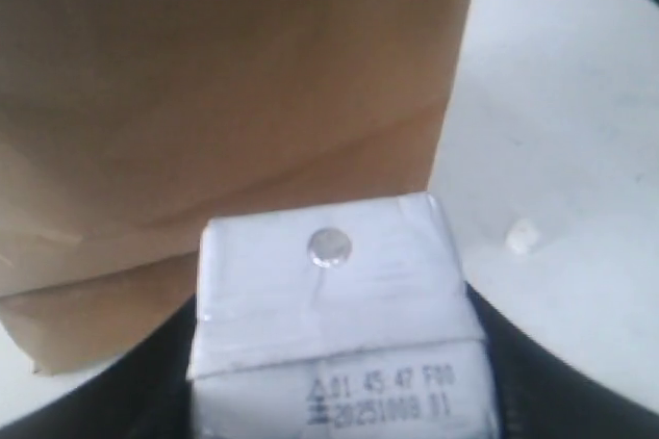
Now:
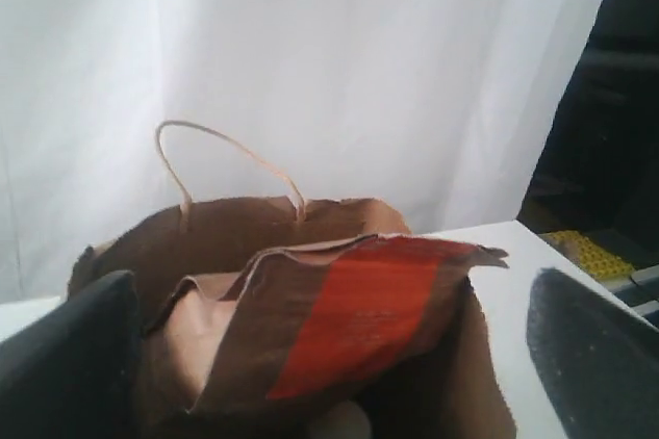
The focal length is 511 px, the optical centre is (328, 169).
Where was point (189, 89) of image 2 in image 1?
out of view
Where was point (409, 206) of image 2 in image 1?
out of view
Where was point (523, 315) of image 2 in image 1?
[533, 12]
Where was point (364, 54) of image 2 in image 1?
out of view
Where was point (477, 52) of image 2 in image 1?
out of view
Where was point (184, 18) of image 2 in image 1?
out of view
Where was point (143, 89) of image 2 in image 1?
out of view
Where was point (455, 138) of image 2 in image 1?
out of view
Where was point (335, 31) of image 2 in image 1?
out of view
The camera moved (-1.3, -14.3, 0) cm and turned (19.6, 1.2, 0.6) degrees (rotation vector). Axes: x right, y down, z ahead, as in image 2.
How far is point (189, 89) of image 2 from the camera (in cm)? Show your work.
In image 1: out of view, so can't triangulate
Estimated depth: about 56.0 cm
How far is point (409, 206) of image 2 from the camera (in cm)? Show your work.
In image 1: out of view, so can't triangulate
Estimated depth: about 77.1 cm
